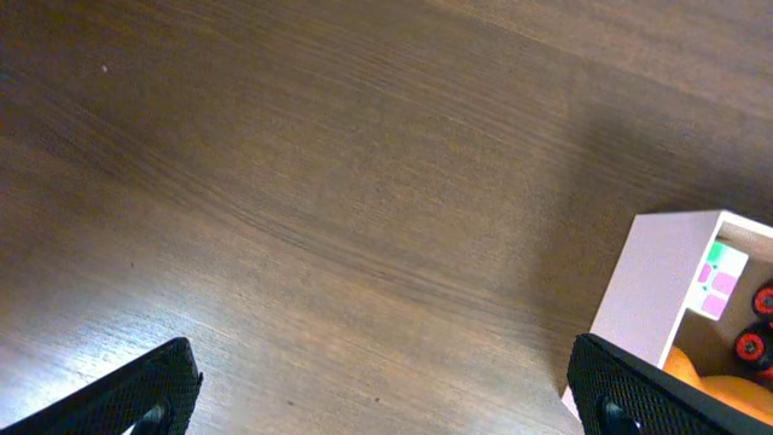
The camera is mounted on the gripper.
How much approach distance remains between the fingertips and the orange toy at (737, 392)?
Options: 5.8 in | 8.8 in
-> 5.8 in
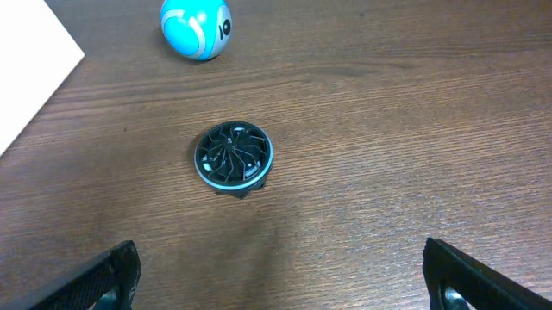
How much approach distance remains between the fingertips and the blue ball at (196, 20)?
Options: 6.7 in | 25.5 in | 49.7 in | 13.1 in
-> 6.7 in
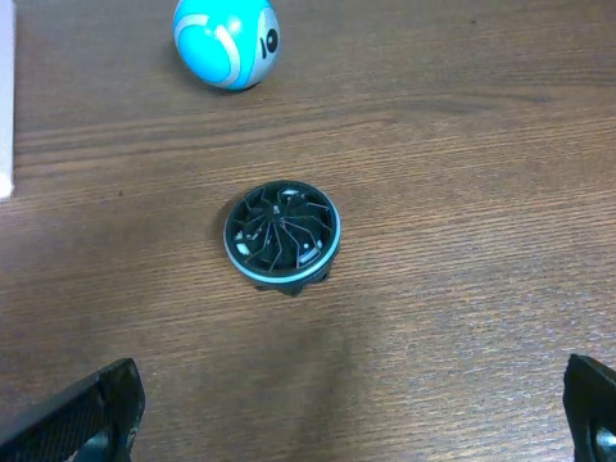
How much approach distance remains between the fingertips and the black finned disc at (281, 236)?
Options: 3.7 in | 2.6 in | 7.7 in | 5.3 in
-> 3.7 in
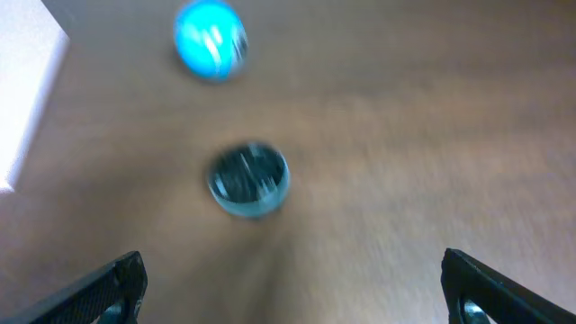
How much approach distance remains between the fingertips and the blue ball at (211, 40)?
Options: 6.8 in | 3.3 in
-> 6.8 in
